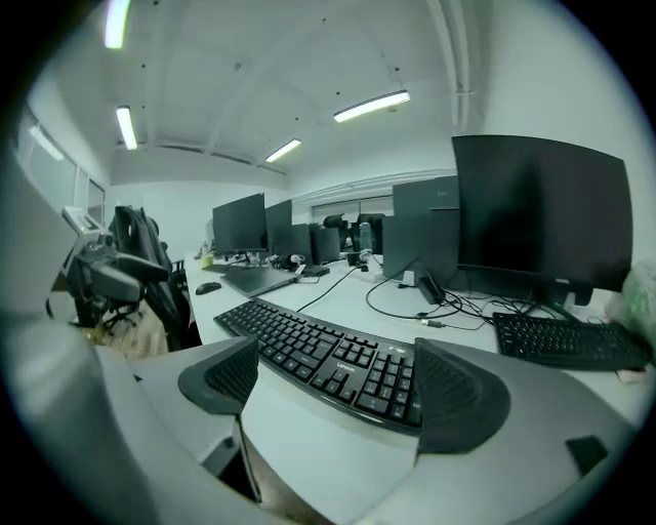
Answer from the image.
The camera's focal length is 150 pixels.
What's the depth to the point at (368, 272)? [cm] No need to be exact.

63 cm

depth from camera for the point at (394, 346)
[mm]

226 mm

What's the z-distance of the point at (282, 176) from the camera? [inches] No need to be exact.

179 in

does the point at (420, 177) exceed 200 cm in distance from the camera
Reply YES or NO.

YES

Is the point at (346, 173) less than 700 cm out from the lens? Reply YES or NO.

YES

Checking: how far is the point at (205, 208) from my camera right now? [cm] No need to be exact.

302 cm

